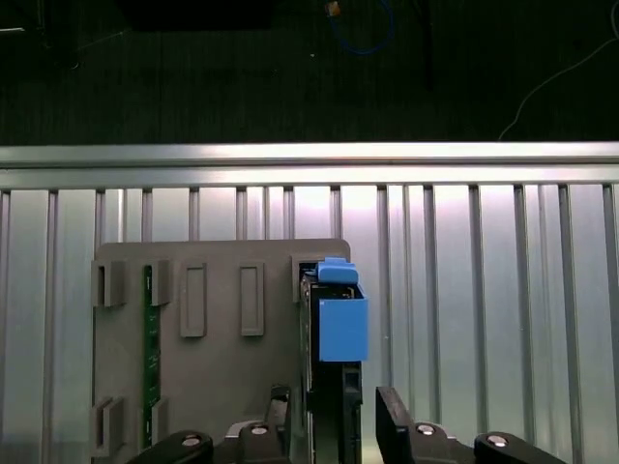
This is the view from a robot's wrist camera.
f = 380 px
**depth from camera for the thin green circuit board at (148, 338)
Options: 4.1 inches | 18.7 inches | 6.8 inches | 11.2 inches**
11.2 inches

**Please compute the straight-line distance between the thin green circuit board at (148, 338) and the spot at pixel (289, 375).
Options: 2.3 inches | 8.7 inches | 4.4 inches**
4.4 inches

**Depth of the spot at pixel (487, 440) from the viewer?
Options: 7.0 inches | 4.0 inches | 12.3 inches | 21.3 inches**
4.0 inches

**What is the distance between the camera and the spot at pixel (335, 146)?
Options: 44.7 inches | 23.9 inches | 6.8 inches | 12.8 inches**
12.8 inches

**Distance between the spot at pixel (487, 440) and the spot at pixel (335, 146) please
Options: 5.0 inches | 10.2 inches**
10.2 inches

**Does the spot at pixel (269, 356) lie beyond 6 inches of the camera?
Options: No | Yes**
Yes

